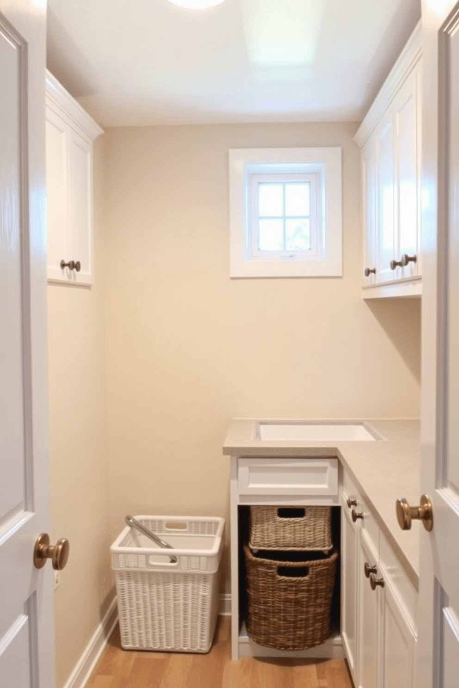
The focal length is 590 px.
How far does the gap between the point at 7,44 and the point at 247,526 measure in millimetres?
2140

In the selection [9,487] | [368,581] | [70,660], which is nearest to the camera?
[9,487]

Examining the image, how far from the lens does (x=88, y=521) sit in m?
2.54

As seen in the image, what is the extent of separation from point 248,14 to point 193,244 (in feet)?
3.94

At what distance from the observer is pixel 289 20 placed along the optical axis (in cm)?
187

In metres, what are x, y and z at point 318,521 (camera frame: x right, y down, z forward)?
(0.37, 0.73, 2.42)

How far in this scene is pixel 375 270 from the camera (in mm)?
2477

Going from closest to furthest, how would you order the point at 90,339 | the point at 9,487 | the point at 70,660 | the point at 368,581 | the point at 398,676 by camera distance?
the point at 9,487
the point at 398,676
the point at 368,581
the point at 70,660
the point at 90,339

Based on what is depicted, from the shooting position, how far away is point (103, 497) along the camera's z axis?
110 inches

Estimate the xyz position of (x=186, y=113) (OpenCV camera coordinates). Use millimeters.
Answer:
(-198, -1057, 2701)

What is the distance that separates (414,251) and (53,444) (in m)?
1.39

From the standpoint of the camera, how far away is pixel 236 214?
2855 mm

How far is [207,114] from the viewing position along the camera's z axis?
2.72 metres

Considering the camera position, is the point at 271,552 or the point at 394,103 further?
the point at 271,552

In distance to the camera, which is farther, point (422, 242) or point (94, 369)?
point (94, 369)

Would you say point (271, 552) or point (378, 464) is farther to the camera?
point (271, 552)

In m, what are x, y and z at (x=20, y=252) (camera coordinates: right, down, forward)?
(-0.34, -0.15, 0.96)

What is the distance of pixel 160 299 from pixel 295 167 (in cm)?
93

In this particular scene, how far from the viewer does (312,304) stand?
9.43ft

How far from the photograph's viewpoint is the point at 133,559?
2.48 metres

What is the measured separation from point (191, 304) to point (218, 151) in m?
0.76

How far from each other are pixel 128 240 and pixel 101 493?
1.22 metres

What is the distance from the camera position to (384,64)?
2.22 metres
